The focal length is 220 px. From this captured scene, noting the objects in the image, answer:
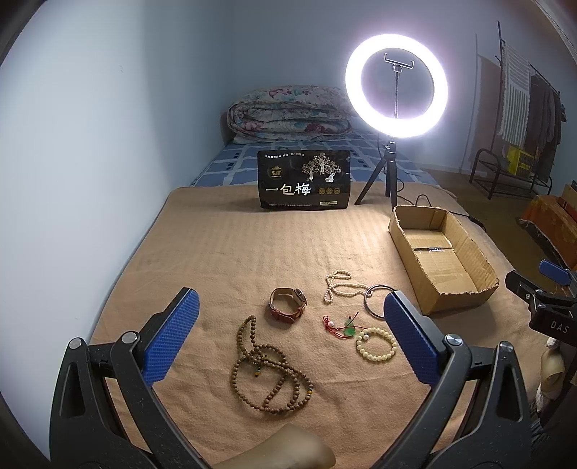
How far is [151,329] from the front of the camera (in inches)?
2.76

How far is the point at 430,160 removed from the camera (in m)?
1.751

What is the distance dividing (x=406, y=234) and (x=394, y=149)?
21.4 cm

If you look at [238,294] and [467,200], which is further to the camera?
[467,200]

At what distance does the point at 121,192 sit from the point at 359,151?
3.462 feet

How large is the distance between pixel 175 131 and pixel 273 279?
24.06 inches

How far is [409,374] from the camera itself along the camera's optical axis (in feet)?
0.750

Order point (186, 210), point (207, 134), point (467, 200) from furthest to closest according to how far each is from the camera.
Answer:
point (467, 200) → point (207, 134) → point (186, 210)

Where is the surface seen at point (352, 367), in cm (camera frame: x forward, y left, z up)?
(25.2, -8.7, -19.2)

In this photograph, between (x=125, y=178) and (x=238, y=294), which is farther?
(x=125, y=178)

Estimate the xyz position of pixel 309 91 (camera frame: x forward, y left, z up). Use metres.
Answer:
(1.051, -0.109, 0.741)

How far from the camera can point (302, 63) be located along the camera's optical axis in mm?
1220

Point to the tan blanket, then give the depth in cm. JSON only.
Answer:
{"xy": [224, 253], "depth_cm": 44.5}

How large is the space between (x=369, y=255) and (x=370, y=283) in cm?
7.5

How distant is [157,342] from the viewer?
0.067 m

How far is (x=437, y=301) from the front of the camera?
269 millimetres

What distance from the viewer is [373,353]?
10.44 inches

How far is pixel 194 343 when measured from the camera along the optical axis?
0.283 meters
